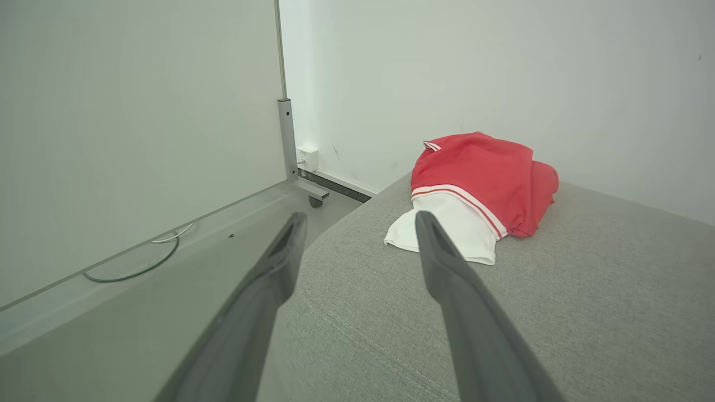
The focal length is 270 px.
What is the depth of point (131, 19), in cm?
55.5
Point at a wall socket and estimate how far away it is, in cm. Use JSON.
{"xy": [306, 151], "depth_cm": 109.6}
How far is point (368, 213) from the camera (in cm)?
41.6
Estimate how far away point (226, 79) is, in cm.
75.1
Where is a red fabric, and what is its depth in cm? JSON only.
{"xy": [482, 163], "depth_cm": 38.0}
